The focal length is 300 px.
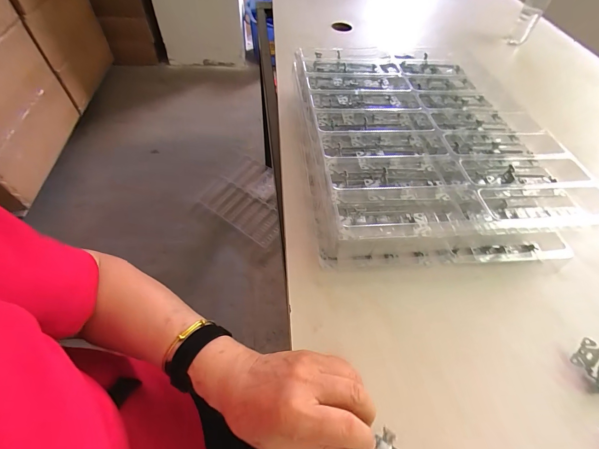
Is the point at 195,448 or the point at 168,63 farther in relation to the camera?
the point at 168,63

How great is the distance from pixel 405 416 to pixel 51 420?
285 mm

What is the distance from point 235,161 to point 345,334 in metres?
1.30

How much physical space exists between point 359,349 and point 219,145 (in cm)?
151.9

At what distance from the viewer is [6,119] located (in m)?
1.26

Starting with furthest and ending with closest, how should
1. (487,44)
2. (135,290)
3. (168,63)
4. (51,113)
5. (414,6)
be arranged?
(168,63), (51,113), (414,6), (487,44), (135,290)

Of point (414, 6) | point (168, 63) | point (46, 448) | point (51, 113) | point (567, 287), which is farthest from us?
point (168, 63)

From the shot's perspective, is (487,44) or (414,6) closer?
(487,44)

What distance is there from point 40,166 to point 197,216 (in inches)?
28.61

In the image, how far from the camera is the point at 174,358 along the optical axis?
0.30m

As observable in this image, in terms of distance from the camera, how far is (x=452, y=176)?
393 mm

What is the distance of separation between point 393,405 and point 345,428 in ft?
0.32

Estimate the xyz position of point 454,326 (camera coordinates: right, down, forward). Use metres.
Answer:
(0.181, 0.119, 0.346)

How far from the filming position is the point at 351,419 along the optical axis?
0.760ft

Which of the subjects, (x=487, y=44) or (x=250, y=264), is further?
(x=250, y=264)

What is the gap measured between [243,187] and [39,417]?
1277 millimetres

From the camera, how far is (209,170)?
152.1 centimetres

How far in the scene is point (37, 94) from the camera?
1.27 metres

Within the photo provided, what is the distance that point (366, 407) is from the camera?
249 millimetres

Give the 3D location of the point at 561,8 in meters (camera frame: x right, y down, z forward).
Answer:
(0.929, -0.766, 1.047)

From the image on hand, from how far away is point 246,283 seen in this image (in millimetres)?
1173

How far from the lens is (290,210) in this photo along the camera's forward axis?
17.58 inches

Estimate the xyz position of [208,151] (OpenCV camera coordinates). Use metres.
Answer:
(-0.494, -0.397, 1.643)
